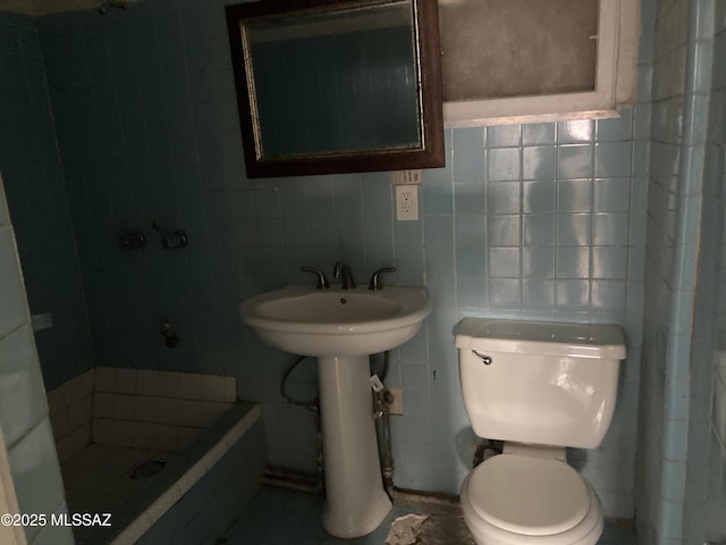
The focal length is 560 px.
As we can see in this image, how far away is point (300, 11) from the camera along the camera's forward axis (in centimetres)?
185

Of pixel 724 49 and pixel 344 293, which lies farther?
pixel 344 293

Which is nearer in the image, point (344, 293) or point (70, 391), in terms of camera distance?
point (344, 293)

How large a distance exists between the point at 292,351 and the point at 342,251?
1.52ft

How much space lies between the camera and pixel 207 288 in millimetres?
2242

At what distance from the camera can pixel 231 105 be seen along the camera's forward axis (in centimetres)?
202

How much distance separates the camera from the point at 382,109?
1.85m

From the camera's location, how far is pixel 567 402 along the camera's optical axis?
5.62ft

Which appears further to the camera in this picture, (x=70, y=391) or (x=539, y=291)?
(x=70, y=391)

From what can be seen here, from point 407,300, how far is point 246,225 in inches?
28.0

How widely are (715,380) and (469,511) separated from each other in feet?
2.53

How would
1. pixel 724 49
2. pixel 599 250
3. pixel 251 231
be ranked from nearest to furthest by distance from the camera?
pixel 724 49 → pixel 599 250 → pixel 251 231

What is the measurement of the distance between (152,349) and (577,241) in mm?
1732

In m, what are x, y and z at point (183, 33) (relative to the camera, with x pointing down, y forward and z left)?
(-0.85, 2.01, 0.64)

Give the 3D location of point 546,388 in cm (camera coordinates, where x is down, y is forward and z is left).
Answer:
(36, 173, -56)

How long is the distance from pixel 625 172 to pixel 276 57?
1.19 m

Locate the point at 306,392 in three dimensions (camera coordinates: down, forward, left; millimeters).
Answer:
(473, 2229, 222)

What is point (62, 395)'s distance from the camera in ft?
7.67

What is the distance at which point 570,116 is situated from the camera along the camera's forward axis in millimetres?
1689

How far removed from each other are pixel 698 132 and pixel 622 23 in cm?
61

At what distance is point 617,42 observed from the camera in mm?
1609

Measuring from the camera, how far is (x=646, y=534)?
5.45 feet

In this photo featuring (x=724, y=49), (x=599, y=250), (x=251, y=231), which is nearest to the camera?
(x=724, y=49)
